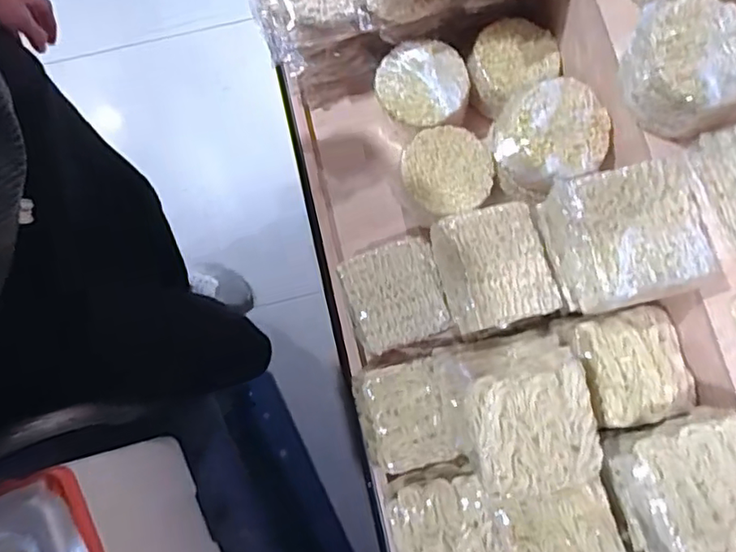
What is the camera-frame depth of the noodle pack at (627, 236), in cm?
58.3
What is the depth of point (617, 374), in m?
0.587
